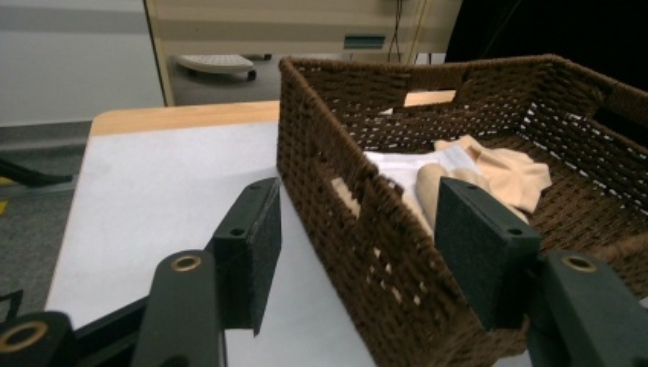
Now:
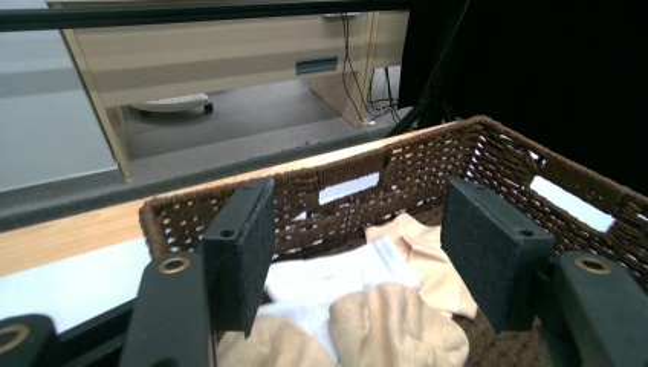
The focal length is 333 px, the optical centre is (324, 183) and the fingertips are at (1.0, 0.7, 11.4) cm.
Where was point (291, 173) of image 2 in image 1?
[389, 65]
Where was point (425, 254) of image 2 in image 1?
[491, 161]
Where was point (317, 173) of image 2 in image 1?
[411, 70]
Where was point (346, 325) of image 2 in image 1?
[433, 182]
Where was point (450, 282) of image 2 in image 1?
[512, 184]
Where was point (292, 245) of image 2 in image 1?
[374, 140]
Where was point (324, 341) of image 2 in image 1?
[413, 198]
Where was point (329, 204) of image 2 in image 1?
[411, 107]
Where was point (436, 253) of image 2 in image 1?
[501, 160]
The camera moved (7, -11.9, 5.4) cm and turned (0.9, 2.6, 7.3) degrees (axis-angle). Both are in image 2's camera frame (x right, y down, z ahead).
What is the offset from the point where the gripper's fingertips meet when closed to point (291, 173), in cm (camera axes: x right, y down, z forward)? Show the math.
Same point in image 1: (389, 65)
Lens distortion: small
Corrected for the turn = (389, 65) rotated by (-0.9, -2.6, -7.3) degrees = (358, 65)
Shift in y = 65 - 173 = -108 px
Pixels from centre = 65 - 183 = -118 px
Depth = (focal length · move down - pixels from centre · move ahead) / shift = (333 · (-11.9) - (-118) · 5.4) / (-108) = (-3962.7 - (-637.2)) / (-108) = -3325.5 / (-108) = 30.8 cm
Right of the camera = (x - centre x) · depth / focal length = (291 - 324) · 30.8 / 333 = -3.1 cm
Down from the camera = (y - centre y) · depth / focal length = (173 - 183) · 30.8 / 333 = -0.9 cm
From the fingertips = (right, down, depth) - fingertips = (-3.1, -0.9, 30.8) - (1.0, 0.7, 11.4) = (-4.1, -1.6, 19.4) cm
Between the fingers? no
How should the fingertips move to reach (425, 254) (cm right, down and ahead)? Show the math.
Same point in image 1: (491, 161)
Lens distortion: small
Corrected for the turn = (491, 161) rotated by (-0.9, -2.6, -7.3) degrees = (469, 147)
Shift in y = 147 - 254 = -107 px
Pixels from centre = 147 - 183 = -36 px
Depth = (focal length · move down - pixels from centre · move ahead) / shift = (333 · (-11.9) - (-36) · 5.4) / (-107) = (-3962.7 - (-194.4)) / (-107) = -3768.3 / (-107) = 35.2 cm
Right of the camera = (x - centre x) · depth / focal length = (425 - 324) · 35.2 / 333 = 10.7 cm
Down from the camera = (y - centre y) · depth / focal length = (254 - 183) · 35.2 / 333 = 7.5 cm
From the fingertips = (right, down, depth) - fingertips = (10.7, 7.5, 35.2) - (1.0, 0.7, 11.4) = (9.7, 6.8, 23.8) cm
Between the fingers? no
